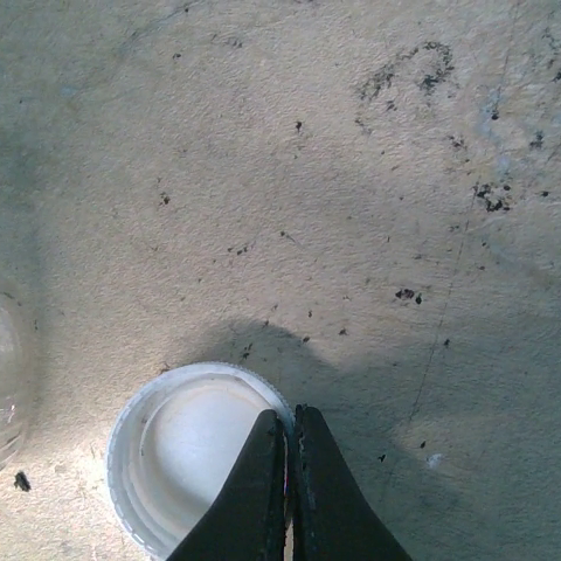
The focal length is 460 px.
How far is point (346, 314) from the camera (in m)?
0.10
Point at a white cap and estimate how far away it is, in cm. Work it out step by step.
Pixel: (179, 435)
Edge pixels: (115, 509), (258, 376)
Apparent span = √((258 − 115)² + (509 − 376)²) = 195 px
Actual span ≈ 4.5 cm
Depth = focal length × actual span ÷ apparent span = 460 × 4.5 ÷ 195 = 10.6 cm
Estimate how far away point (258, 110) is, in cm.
10.7
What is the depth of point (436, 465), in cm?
9.2
